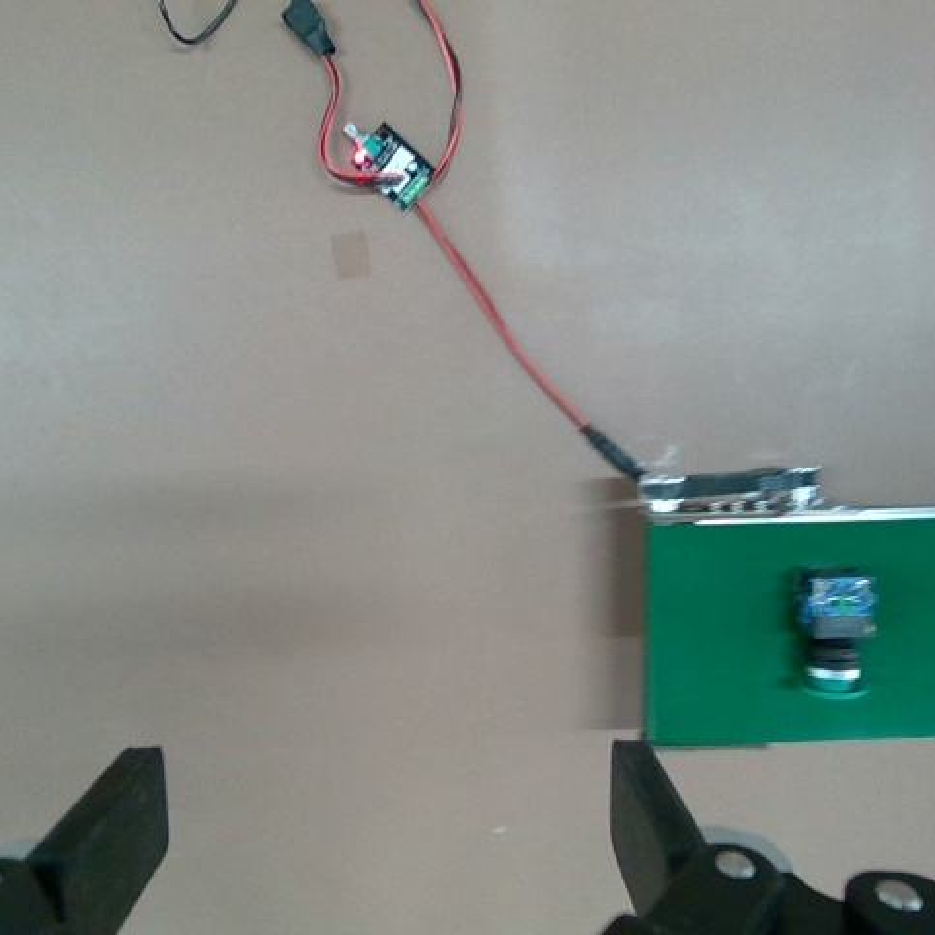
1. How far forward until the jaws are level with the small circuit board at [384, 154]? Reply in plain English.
The approach depth from the fingertips to the small circuit board at [384, 154] is about 0.355 m.
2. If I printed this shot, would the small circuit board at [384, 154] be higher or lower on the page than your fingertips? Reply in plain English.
The small circuit board at [384, 154] is higher in the shot.
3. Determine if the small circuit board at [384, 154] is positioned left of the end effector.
Yes
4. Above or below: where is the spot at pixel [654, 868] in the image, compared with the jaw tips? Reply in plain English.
The spot at pixel [654, 868] appears below the jaw tips in the image.
